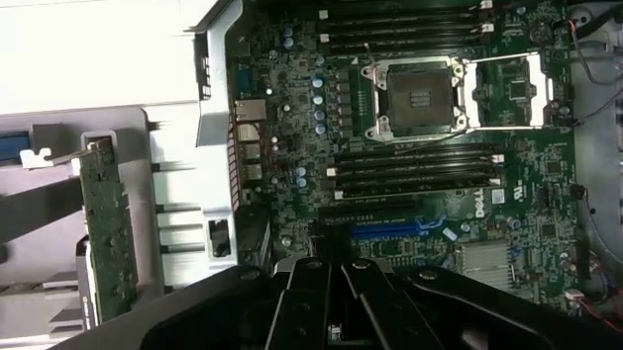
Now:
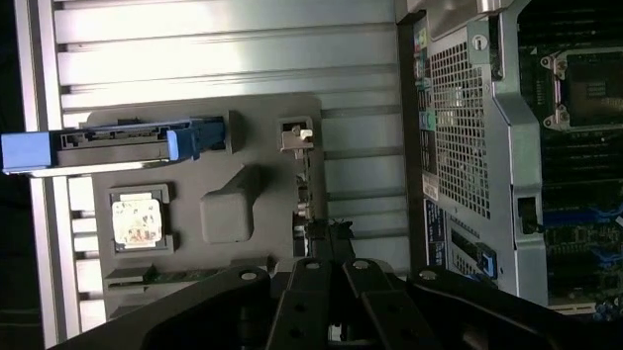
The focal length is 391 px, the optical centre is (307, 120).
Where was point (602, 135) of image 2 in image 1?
[427, 146]
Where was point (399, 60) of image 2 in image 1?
hidden
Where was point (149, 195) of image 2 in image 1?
out of view
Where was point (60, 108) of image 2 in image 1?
out of view
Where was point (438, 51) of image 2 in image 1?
hidden
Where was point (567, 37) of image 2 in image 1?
[388, 46]
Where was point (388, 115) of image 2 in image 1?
hidden
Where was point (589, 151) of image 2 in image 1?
[414, 162]
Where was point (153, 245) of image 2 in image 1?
out of view
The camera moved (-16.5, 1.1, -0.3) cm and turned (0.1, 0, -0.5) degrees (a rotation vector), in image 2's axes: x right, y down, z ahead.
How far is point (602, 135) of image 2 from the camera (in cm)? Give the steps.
Same point in image 1: (427, 146)
Lens distortion: small
Without the rotation = (427, 146) rotated by (-0.1, 0, 0.5) degrees = (427, 148)
Parallax in x = 427 - 602 = -175 px
Pixels from centre = 427 - 307 = 120 px
Depth = (focal length · move right - pixels from centre · move ahead) / parallax = (391 · (-16.5) - 120 · (-0.3)) / (-175) = (-6451.5 - (-36)) / (-175) = -6415.5 / (-175) = 36.7 cm
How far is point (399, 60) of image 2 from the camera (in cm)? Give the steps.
Same point in image 1: hidden, so can't triangulate
Depth by eye ≈ 35.7 cm
